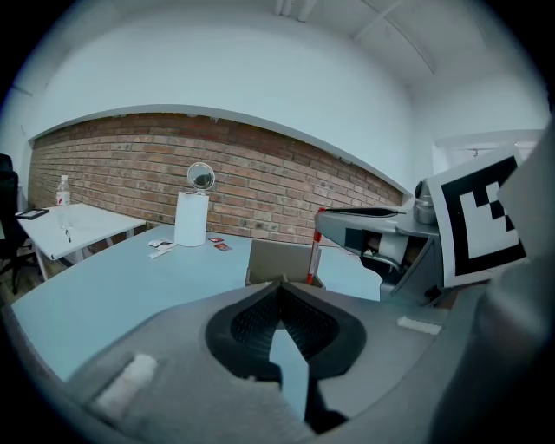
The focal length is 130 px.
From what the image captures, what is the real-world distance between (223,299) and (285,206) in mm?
751

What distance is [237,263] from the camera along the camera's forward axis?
0.45 meters

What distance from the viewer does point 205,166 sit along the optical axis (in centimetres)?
51.5

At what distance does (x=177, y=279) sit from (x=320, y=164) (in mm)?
944

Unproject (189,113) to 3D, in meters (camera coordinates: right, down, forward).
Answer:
(-0.502, -0.604, 0.526)

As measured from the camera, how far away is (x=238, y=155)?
69.1 cm

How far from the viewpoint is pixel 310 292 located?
8.8cm

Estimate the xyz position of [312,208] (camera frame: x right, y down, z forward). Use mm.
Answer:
(227, -79, 861)

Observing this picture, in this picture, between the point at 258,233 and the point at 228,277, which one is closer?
the point at 228,277

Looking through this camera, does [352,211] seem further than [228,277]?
No

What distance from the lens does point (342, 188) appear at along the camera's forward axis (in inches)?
35.49

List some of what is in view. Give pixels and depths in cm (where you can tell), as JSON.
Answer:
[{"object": "pen", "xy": [313, 248]}, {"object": "holder", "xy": [270, 260], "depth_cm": 26.2}]

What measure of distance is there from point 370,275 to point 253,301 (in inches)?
27.38

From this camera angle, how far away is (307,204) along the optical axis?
0.85 m

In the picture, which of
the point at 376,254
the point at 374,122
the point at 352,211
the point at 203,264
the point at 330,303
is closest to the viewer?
the point at 330,303

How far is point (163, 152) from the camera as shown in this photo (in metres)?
0.57

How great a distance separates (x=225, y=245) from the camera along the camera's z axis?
571 mm

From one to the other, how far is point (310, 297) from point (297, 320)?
23mm
